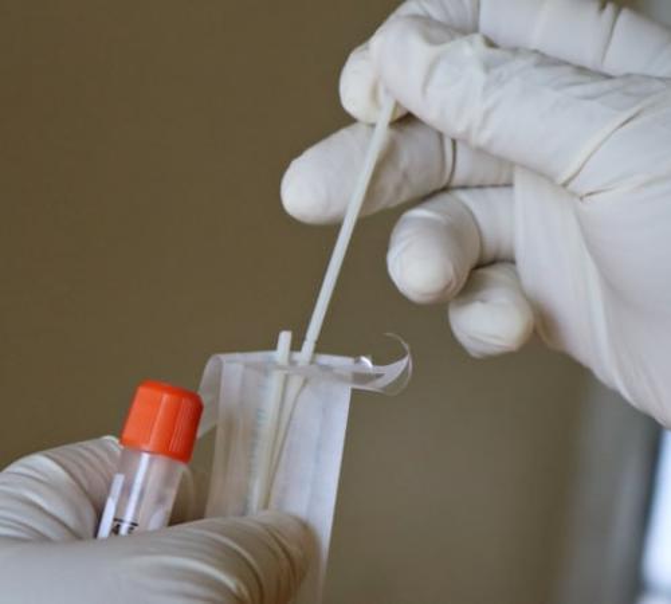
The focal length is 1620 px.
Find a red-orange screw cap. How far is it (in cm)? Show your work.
Pixel: (163, 420)
Edges: (128, 415), (197, 427)
Span in the image = √((197 - 128)² + (427 - 415)²) = 70 px
True span ≈ 1.6 cm
Depth = focal length · true span / span in the image = 1620 · 1.6 / 70 = 37.0 cm
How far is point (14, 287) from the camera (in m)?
0.545
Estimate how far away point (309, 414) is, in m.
0.393
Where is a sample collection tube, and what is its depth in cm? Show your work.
Pixel: (150, 458)
Edges: (122, 534), (176, 387)
Span in the image = √((176 - 122)² + (534 - 387)²) = 157 px
True span ≈ 3.6 cm
Depth = focal length · true span / span in the image = 1620 · 3.6 / 157 = 37.1 cm
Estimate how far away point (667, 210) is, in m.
0.387
